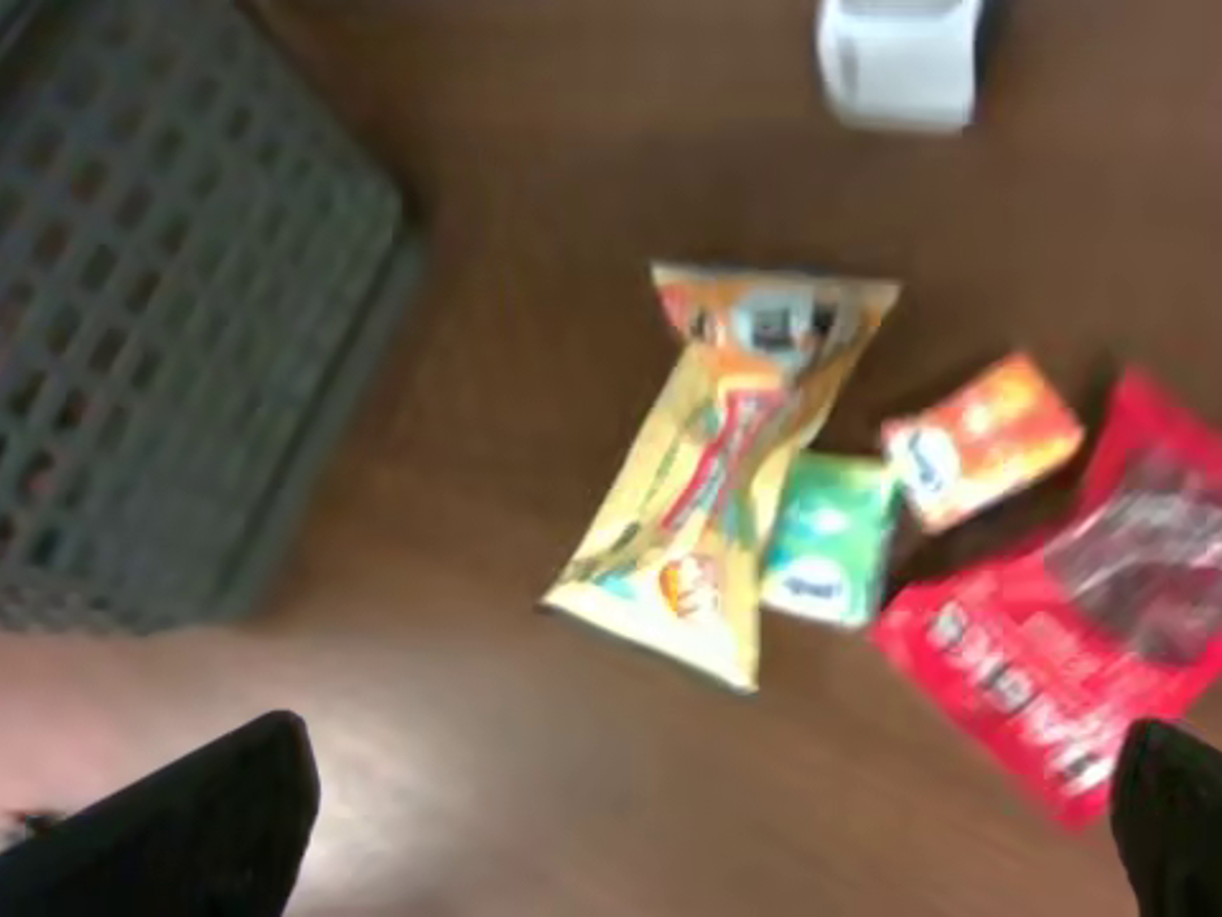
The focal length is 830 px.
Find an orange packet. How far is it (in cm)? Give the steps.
Position in the image: (968, 449)
Edge pixels: (901, 484), (1061, 398)
Span in the image = √((1061 − 901)² + (484 − 398)²) = 182 px
Actual span ≈ 7.9 cm
Depth = focal length × actual span ÷ span in the image = 830 × 7.9 ÷ 182 = 36.0 cm
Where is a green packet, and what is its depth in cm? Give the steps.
Position in the image: (828, 548)
Edge pixels: (815, 619), (844, 456)
Span in the image = √((844 − 815)² + (619 − 456)²) = 166 px
Actual span ≈ 7.7 cm
Depth = focal length × actual span ÷ span in the image = 830 × 7.7 ÷ 166 = 38.5 cm
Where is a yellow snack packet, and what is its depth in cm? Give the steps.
Position in the image: (658, 582)
Edge pixels: (644, 642), (778, 273)
Span in the image = √((778 − 644)² + (642 − 273)²) = 393 px
Actual span ≈ 19.2 cm
Depth = focal length × actual span ÷ span in the image = 830 × 19.2 ÷ 393 = 40.5 cm
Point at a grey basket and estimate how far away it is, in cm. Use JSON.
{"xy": [161, 258], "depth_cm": 43.8}
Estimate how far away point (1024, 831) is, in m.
0.332
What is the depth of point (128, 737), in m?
0.566
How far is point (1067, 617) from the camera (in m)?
0.322
